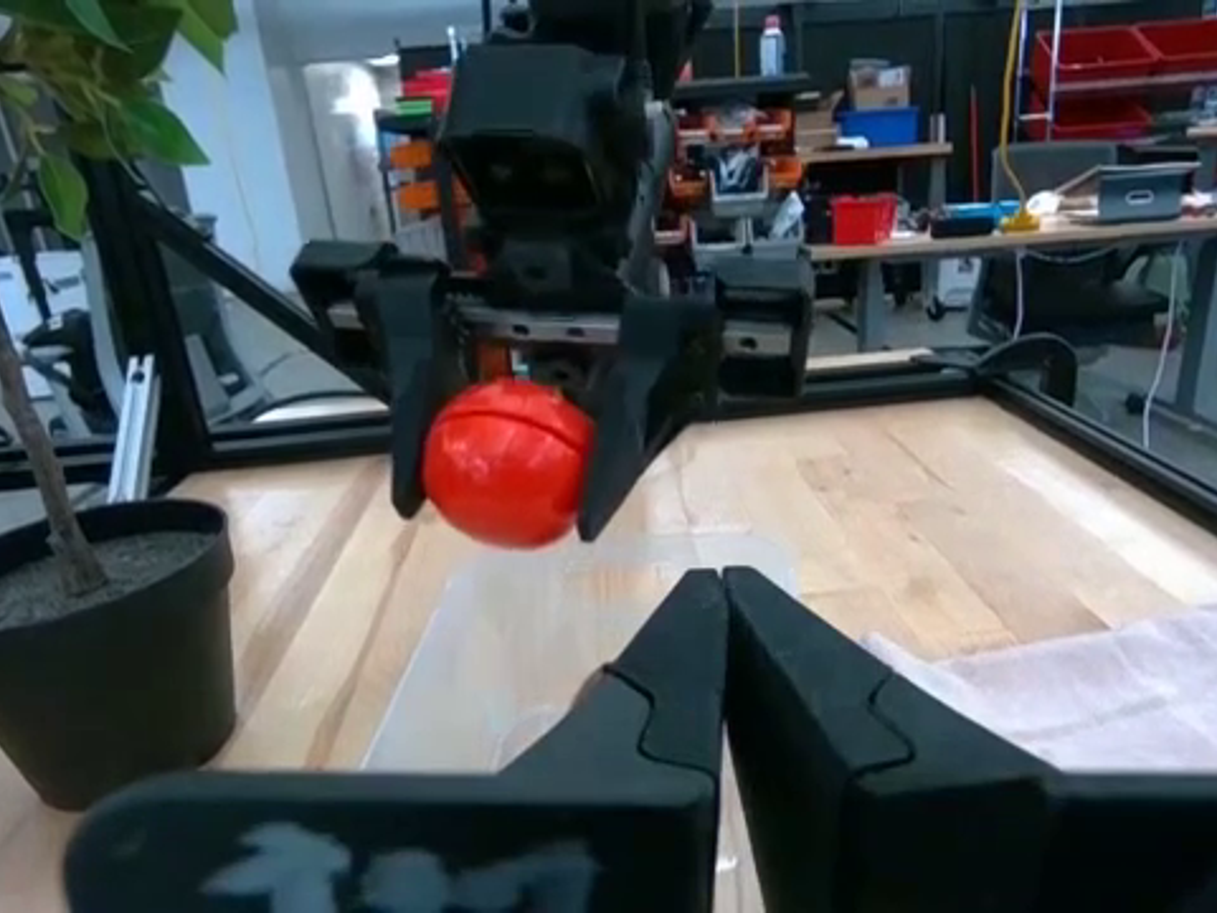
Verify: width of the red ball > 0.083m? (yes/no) No.
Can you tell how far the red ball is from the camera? 0.24m.
